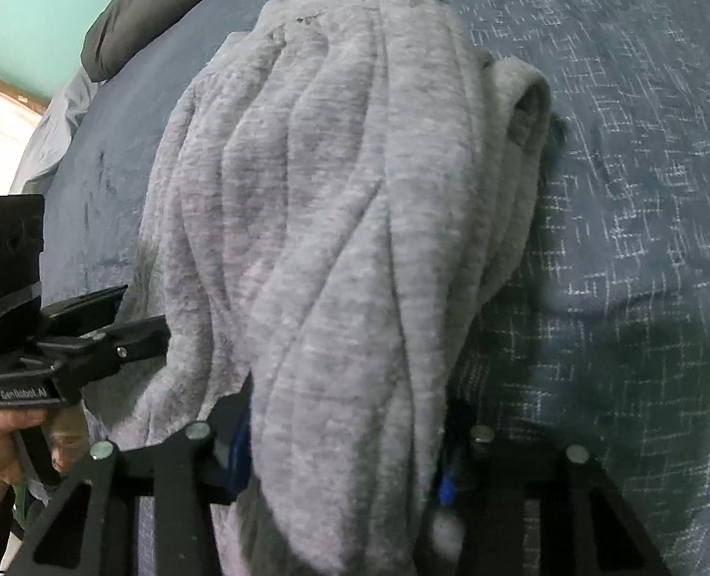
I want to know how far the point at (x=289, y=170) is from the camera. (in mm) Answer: about 90 millimeters
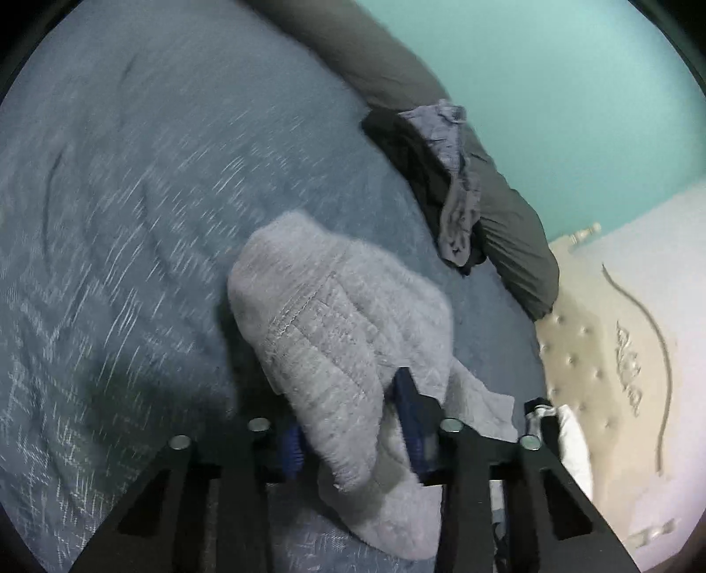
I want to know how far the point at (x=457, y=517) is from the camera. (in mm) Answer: about 42 millimeters
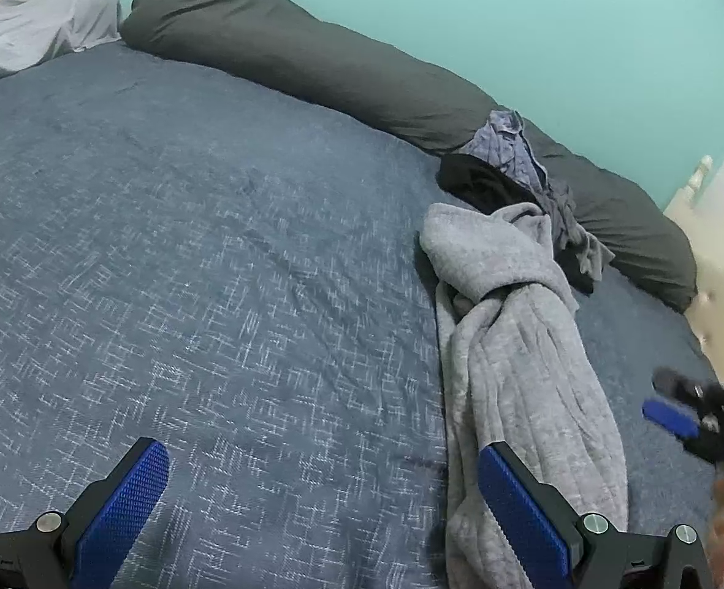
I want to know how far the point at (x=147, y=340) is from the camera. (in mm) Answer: about 210 millimeters
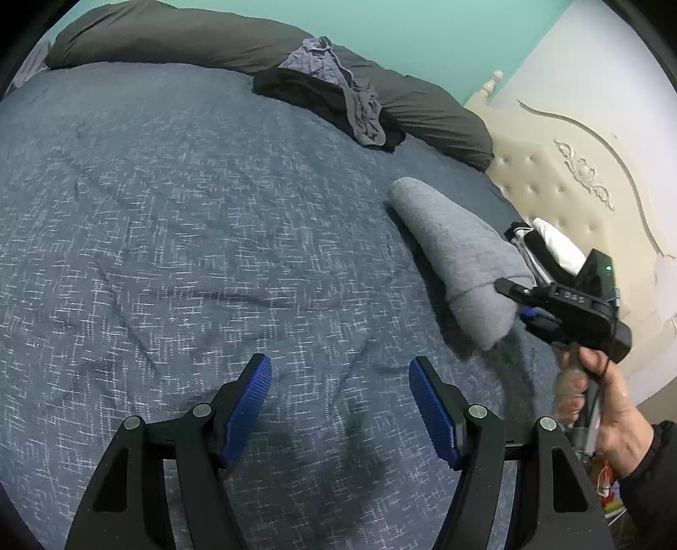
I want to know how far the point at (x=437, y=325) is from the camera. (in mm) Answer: about 281 millimeters
